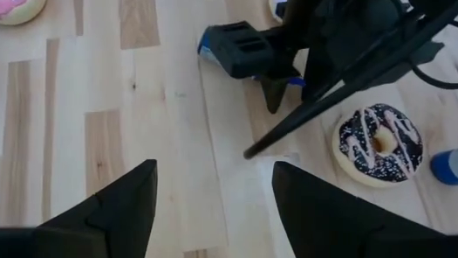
1. Gust hitting the blue candy-color bottle located at x=449, y=162 on its outward-facing side: would it move left or right in the photo?
Left.
2. Would the centre of the photo get closer to the blue candy-color bottle located at x=449, y=162 if the blue candy-color bottle located at x=449, y=162 were nudged slightly rightward?
No.
